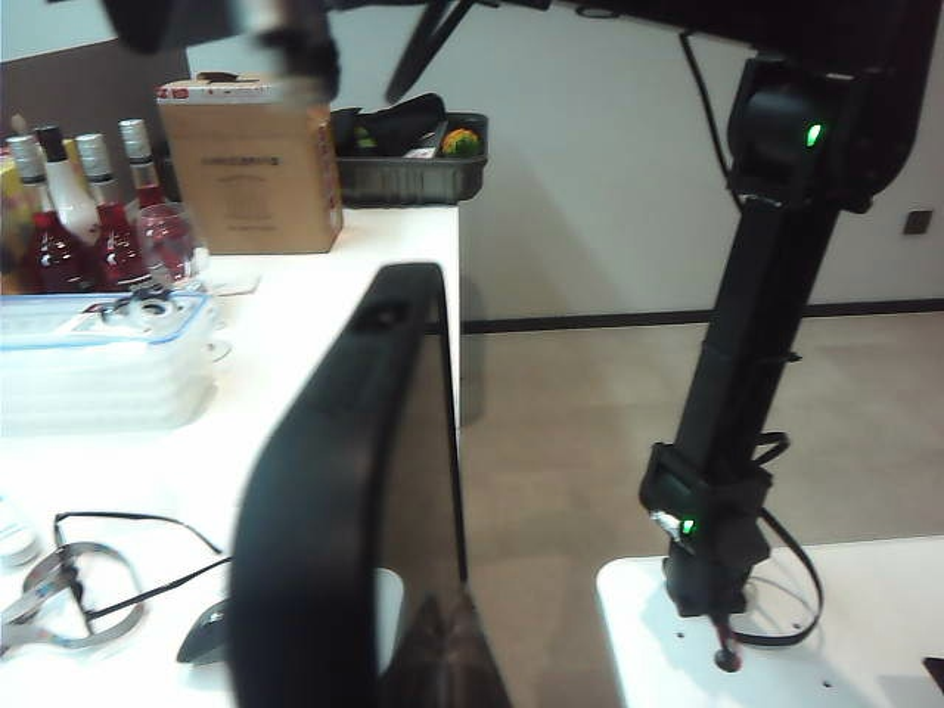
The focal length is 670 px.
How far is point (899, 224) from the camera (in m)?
2.363
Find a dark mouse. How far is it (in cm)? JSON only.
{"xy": [201, 648], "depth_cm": 49.3}
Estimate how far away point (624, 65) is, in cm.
209.6
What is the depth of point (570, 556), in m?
1.576
